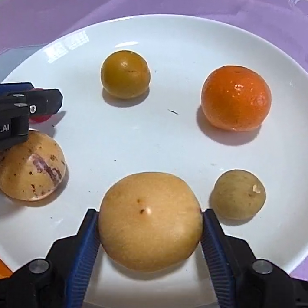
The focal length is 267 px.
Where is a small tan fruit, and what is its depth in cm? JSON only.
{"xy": [237, 193], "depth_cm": 13.1}
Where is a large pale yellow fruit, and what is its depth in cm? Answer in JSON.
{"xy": [149, 227], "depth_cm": 10.3}
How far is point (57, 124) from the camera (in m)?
0.200
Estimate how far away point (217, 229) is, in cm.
10.0
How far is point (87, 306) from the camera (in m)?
0.097
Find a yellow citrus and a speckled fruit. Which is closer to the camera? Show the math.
Yellow citrus: at (126, 74), depth ≈ 18.7 cm
Speckled fruit: at (30, 164), depth ≈ 13.6 cm
Depths: 13.6 < 18.7
Closer: speckled fruit
